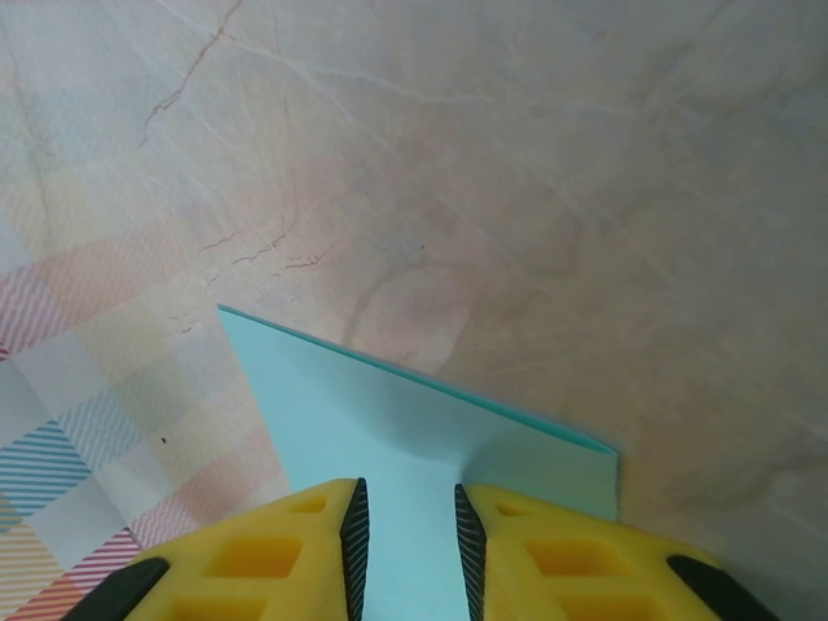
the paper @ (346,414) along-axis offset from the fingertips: 0.7 in.
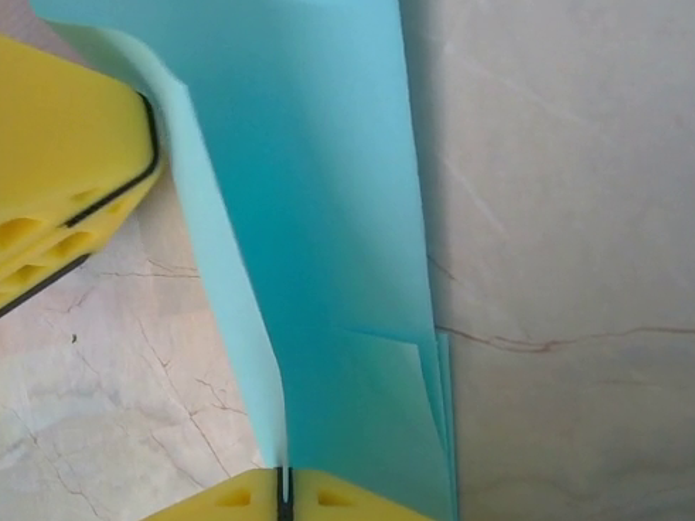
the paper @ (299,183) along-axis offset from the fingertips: 1.0 in.
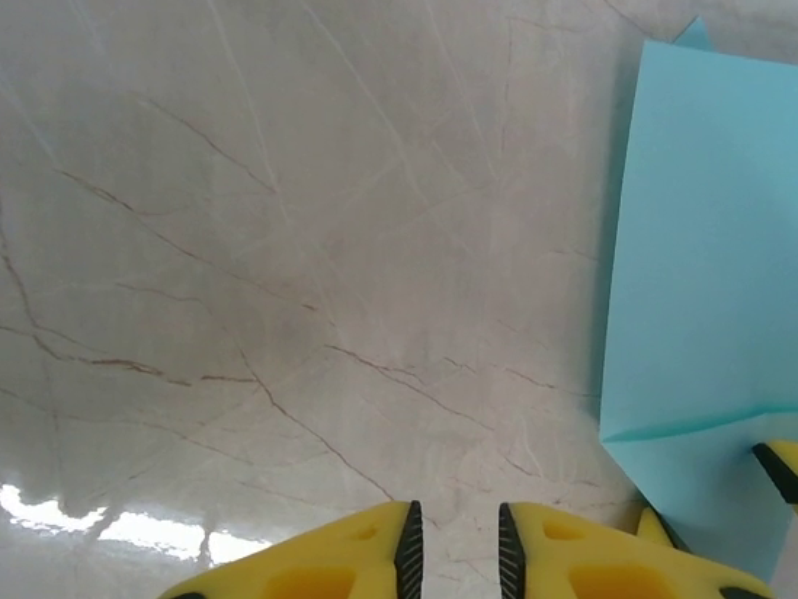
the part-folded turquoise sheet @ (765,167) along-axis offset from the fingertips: 3.6 in.
